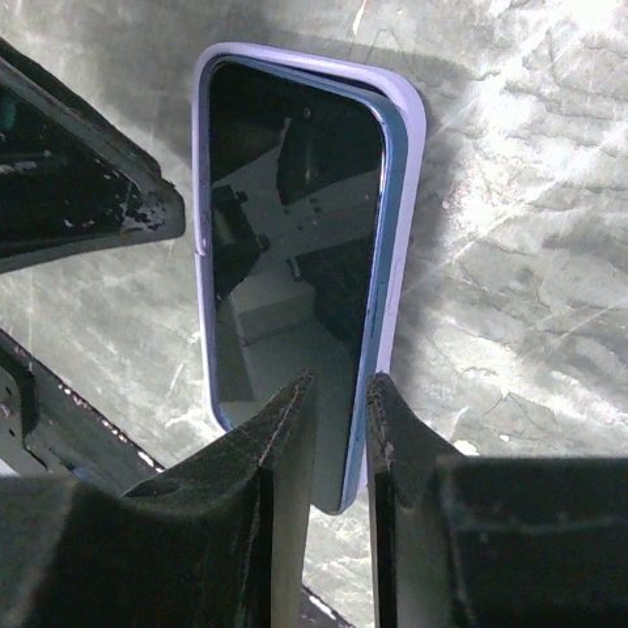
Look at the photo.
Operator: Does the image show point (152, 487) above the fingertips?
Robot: no
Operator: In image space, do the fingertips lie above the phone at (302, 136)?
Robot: no
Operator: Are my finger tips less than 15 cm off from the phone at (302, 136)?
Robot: yes
